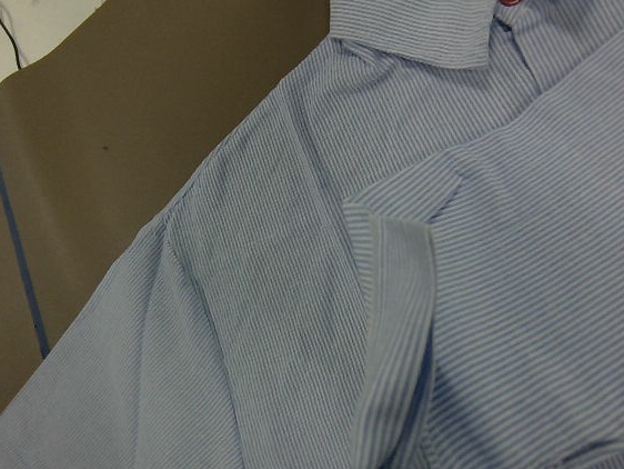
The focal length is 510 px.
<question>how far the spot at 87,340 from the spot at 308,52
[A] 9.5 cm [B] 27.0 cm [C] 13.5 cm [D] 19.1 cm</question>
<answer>[B] 27.0 cm</answer>
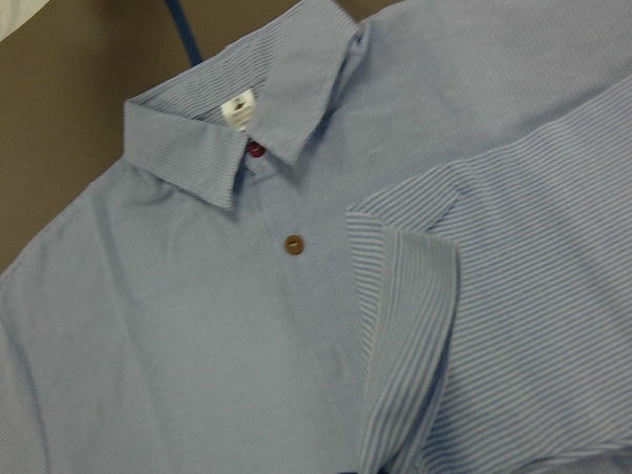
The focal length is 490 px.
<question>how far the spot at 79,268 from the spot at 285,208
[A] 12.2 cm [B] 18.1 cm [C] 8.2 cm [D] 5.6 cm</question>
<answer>[B] 18.1 cm</answer>
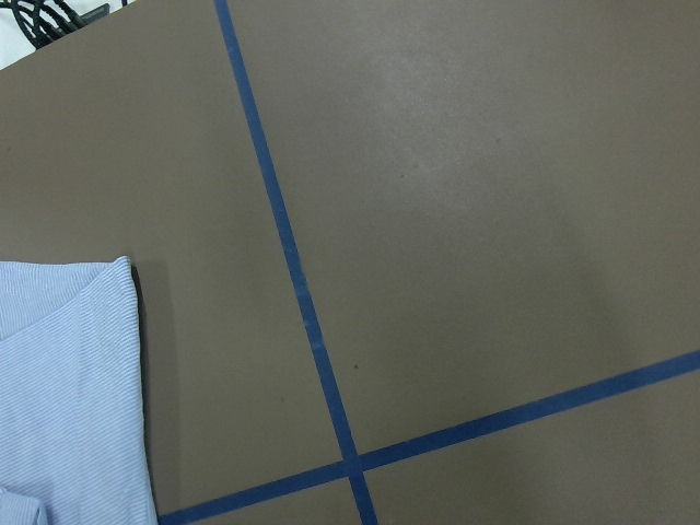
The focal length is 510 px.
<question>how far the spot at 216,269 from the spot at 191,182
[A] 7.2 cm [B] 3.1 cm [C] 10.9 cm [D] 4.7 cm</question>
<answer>[A] 7.2 cm</answer>
